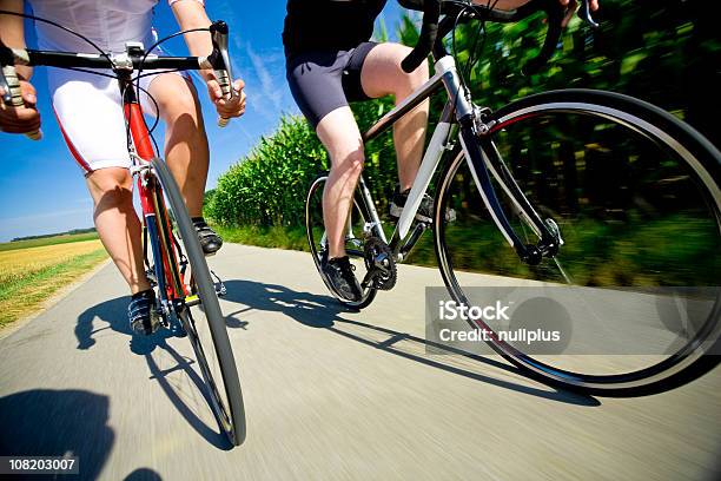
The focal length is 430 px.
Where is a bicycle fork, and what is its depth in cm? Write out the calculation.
Position in the image: (484, 176)
Opposite edges: (437, 63), (541, 258)
Span in the image = sqrt((541 - 437)**2 + (258 - 63)**2) = 221 px
Real span ~ 59.3 cm
Distance = focal length * real span / span in the image = 430 * 59.3 / 221 = 115.4 cm
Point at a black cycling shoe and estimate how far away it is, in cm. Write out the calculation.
Position in the image: (342, 277)
Opposite edges: (324, 256), (358, 300)
Span in the image = sqrt((358 - 324)**2 + (300 - 256)**2) = 56 px
Real span ~ 21.1 cm
Distance = focal length * real span / span in the image = 430 * 21.1 / 56 = 162.0 cm
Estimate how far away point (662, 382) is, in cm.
88.8
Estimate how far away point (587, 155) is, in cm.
164.0
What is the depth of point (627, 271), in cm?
146.9
